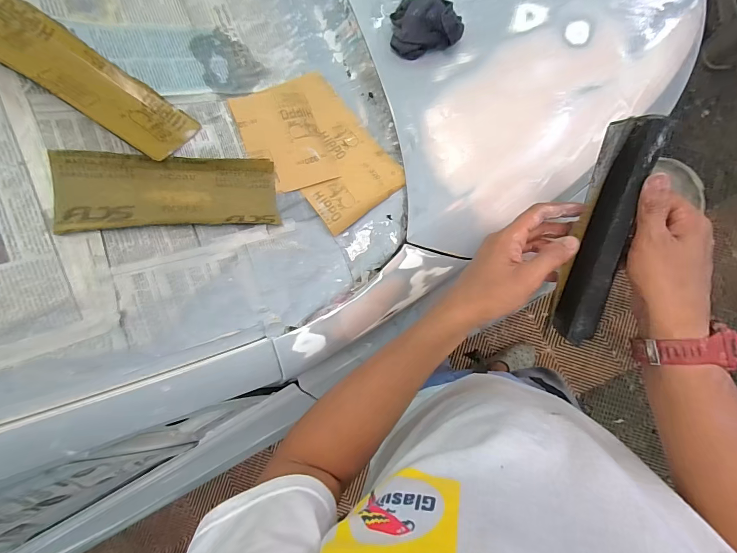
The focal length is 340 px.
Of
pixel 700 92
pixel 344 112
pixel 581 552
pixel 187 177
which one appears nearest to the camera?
pixel 581 552

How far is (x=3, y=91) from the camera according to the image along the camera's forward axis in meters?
0.36

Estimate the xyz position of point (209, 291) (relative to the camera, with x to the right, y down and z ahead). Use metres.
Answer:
(-0.188, 0.018, 0.405)

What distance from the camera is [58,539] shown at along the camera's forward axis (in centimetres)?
51.8

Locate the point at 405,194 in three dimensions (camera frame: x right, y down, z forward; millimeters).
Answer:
(53, -119, 499)

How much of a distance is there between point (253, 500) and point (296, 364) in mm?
170

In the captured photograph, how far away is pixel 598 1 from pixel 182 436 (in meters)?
0.94

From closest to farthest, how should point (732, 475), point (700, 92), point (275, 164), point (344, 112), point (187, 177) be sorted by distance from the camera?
point (732, 475), point (187, 177), point (275, 164), point (344, 112), point (700, 92)

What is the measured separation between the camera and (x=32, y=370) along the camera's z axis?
13.07 inches

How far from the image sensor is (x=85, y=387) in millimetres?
343

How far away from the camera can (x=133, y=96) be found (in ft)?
1.32

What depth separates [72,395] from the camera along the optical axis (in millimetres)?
341

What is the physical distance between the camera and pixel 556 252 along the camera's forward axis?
1.104ft

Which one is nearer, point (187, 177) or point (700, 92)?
point (187, 177)

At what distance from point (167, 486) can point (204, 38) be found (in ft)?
2.20

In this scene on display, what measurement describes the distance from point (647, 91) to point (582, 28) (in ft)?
0.50

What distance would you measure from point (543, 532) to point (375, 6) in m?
0.66

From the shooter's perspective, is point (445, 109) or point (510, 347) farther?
point (510, 347)

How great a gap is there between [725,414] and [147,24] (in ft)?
2.43

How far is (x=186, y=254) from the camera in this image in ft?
1.32

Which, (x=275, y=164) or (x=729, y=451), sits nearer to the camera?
(x=729, y=451)

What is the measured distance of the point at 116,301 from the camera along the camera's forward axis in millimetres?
364

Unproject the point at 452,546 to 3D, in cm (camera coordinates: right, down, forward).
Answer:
(5.0, 16.2, 20.6)
